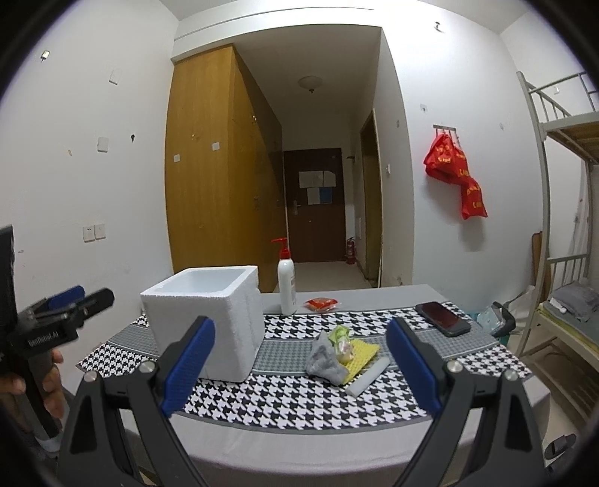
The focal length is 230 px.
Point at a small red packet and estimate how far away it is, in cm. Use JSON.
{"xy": [322, 304], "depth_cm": 60.0}
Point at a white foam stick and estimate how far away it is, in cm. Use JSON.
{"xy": [367, 377], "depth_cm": 32.3}
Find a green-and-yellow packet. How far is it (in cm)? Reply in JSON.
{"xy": [343, 343], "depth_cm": 37.3}
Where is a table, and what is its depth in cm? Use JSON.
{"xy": [393, 296], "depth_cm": 65.4}
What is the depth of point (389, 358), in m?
0.365
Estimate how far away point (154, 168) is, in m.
1.435
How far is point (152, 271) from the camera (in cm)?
145.9
